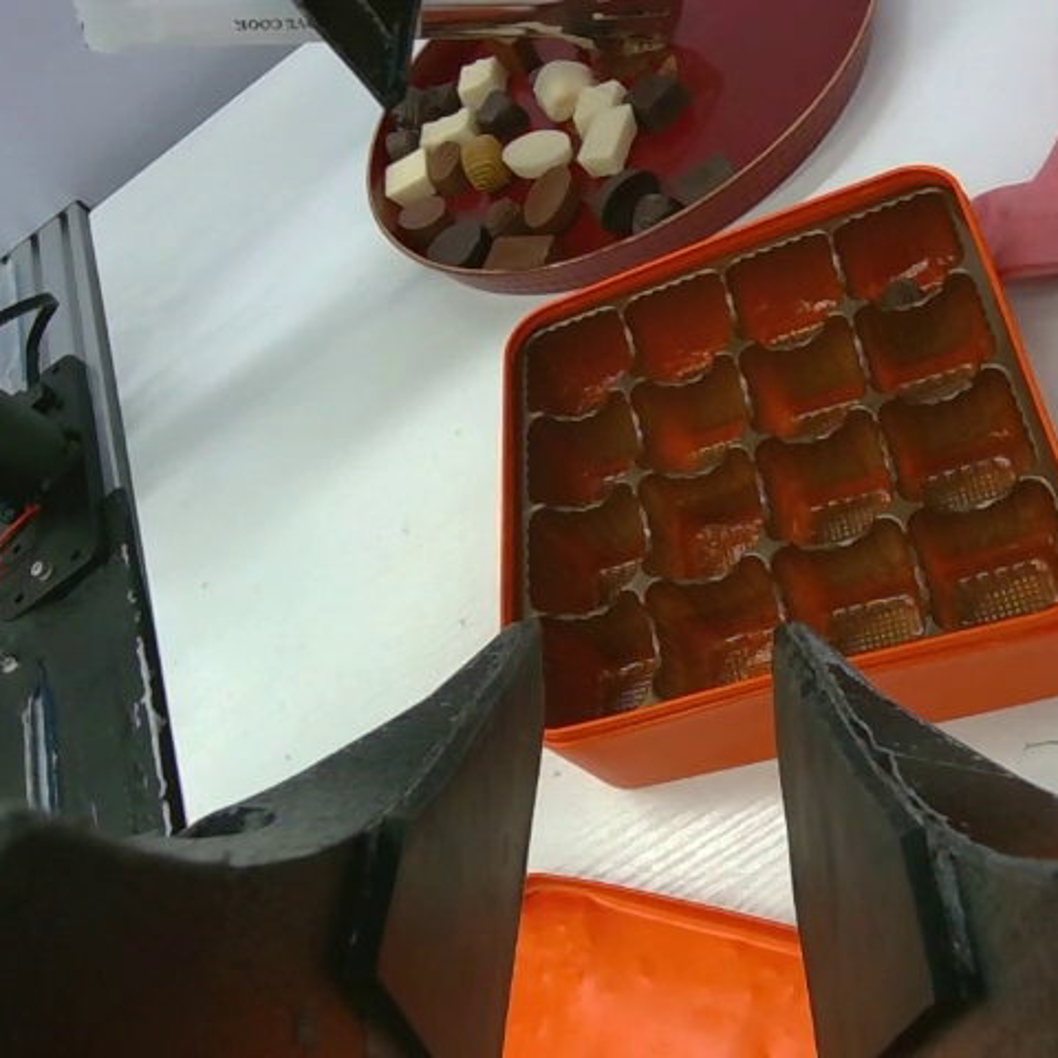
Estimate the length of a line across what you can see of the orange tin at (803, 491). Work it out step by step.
Real size ≈ 18.0 cm
Edge pixels: (503, 596), (1043, 409)
Size in the image = √((1043 − 503)² + (596 − 409)²) = 571 px
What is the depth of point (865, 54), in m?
0.45
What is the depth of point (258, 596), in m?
0.46
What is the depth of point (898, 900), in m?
0.07
